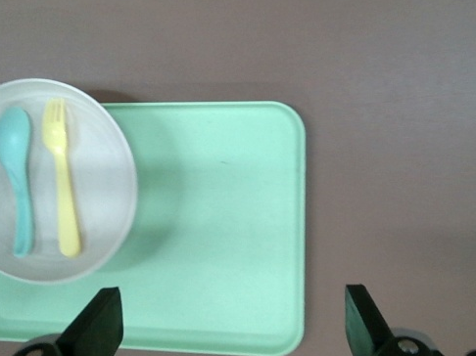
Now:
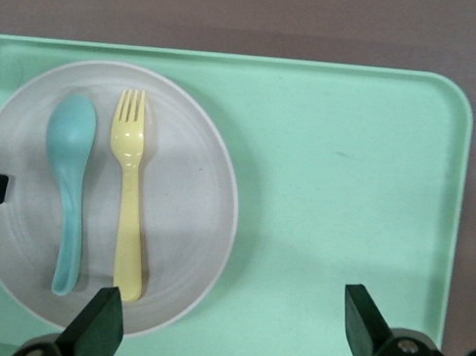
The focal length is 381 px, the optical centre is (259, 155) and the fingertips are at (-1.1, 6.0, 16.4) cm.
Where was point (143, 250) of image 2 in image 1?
[77, 218]
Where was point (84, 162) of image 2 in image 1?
[25, 157]
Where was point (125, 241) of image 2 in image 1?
[63, 212]
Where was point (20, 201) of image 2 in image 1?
out of view
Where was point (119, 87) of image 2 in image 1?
[44, 97]
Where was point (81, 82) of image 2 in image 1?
[15, 97]
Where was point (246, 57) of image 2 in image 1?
[154, 103]
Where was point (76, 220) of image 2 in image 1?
[26, 201]
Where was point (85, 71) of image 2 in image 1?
[16, 89]
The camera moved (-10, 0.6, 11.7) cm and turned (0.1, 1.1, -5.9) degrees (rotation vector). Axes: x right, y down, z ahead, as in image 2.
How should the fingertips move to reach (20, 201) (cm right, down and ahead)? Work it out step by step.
Same point in image 1: out of view, so can't triangulate
Depth by eye ≈ 28.4 cm
Right of the camera ≈ -18.1 cm
Down from the camera ≈ 3.5 cm
Offset = (right, down, depth) - fingertips = (-18.1, 3.5, 28.4) - (-1.1, 6.0, 16.4) = (-17.0, -2.5, 12.0) cm
Would closing now pinch that exact spot? no
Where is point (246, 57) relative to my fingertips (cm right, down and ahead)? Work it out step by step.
Same point in image 1: (154, 103)
Lens distortion: small
Corrected for the turn = (154, 103) rotated by (-0.1, -1.1, 5.9) degrees = (152, 92)
Parallax in x = 152 - 246 = -94 px
Pixels from centre = 152 - 259 = -107 px
Depth = (focal length * move right - pixels from centre * move ahead) / parallax = (381 * (-10) - (-107) * 11.7) / (-94) = (-3810 - (-1251.9)) / (-94) = -2558.1 / (-94) = 27.2 cm
Right of the camera = (x - centre x) * depth / focal length = (246 - 259) * 27.2 / 381 = -0.9 cm
Down from the camera = (y - centre y) * depth / focal length = (57 - 155) * 27.2 / 381 = -7.0 cm
Offset = (right, down, depth) - fingertips = (-0.9, -7.0, 27.2) - (-1.1, 6.0, 16.4) = (0.2, -13.0, 10.8) cm
Would closing now pinch that exact spot? no
